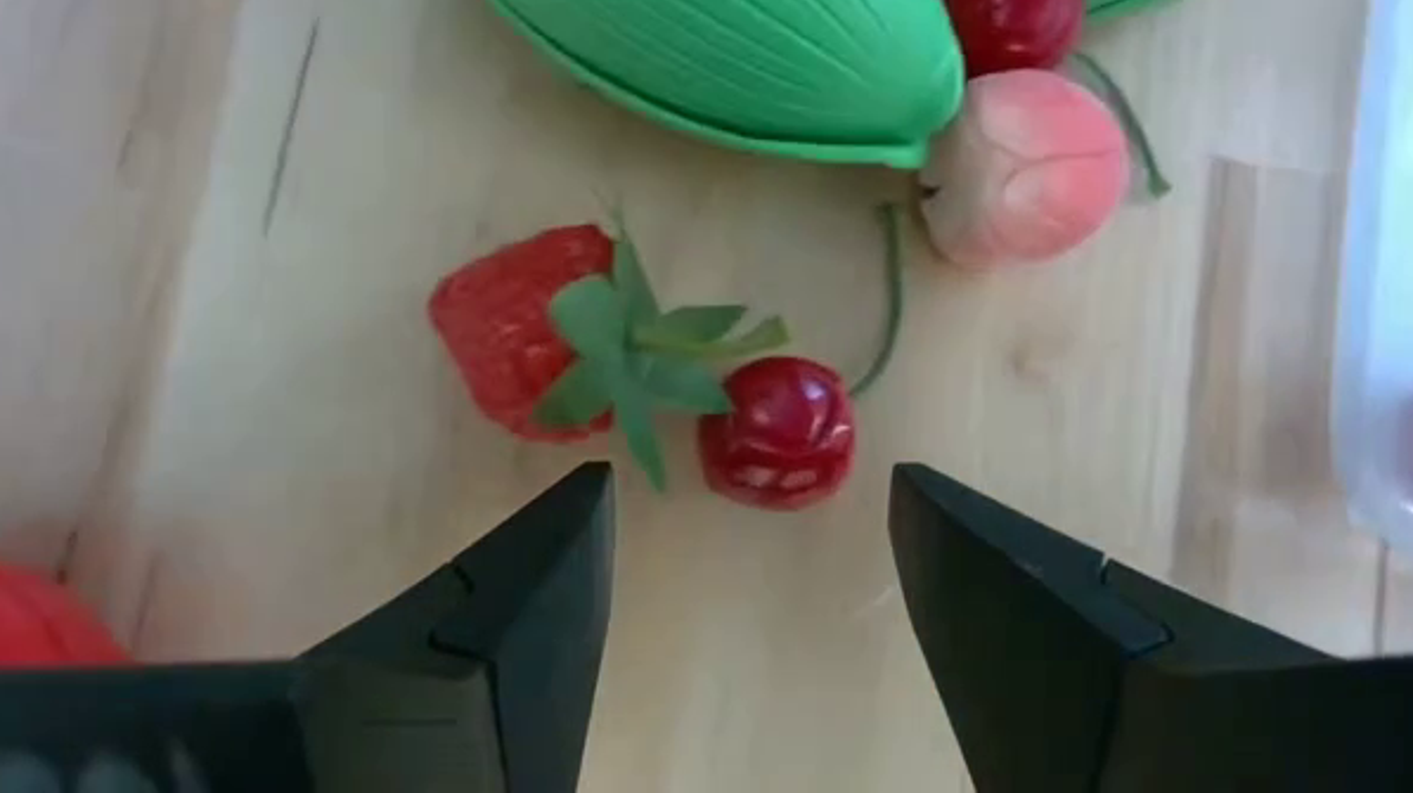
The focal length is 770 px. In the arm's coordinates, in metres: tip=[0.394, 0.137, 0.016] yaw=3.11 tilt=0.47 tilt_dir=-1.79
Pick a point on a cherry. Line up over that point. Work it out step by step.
Cherry: at (777, 434)
Spot straight below the gripper: (768, 497)
Offset right in the image ≈ 0.001 m
Offset up in the image ≈ 0.009 m
Image right, in the arm's axes = (cos(yaw), sin(yaw)) = (cos(3.11), sin(3.11)) = (-1.000, 0.032)
Image up, in the arm's axes = (-sin(yaw), cos(yaw)) = (-0.032, -1.000)
Move = offset right * image right + offset up * image up = 0.001 * (-1.000, 0.032) + 0.009 * (-0.032, -1.000) = (-0.001, -0.009) m
Target = tip + move = (0.394, 0.137) + (-0.001, -0.009) = (0.393, 0.128) m
Distance to move = sqrt((-0.001)^2 + (-0.009)^2) = 0.009 m
Lined up already (within 0.02 m)? 0.009 < 0.02, so yes
